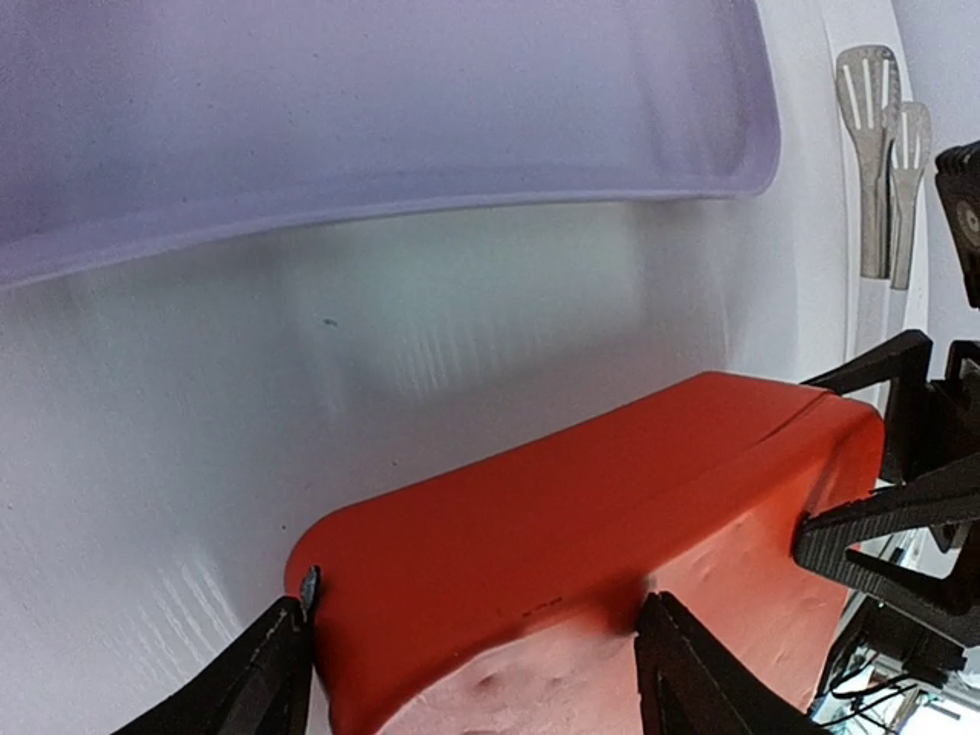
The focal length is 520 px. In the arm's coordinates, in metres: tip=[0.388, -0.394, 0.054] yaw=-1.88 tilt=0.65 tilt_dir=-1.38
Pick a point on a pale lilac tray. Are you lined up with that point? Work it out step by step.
Pale lilac tray: pixel (164, 126)
Going straight down, the gripper lands at: (474, 628)
Error right in the image: about -0.048 m
Error up in the image: about 0.102 m
Image right, in the arm's axes = (cos(yaw), sin(yaw)) = (cos(-1.88), sin(-1.88)) = (-0.304, -0.953)
Image up, in the arm's axes = (-sin(yaw), cos(yaw)) = (0.953, -0.304)
Move = error right * image right + error up * image up = -0.048 * (-0.304, -0.953) + 0.102 * (0.953, -0.304) = (0.112, 0.015) m
New position = tip + move = (0.388, -0.394) + (0.112, 0.015) = (0.500, -0.379) m
Distance to move = sqrt(0.112^2 + 0.015^2) = 0.113 m
Lined up (within 0.02 m)? 0.113 >= 0.02, so no
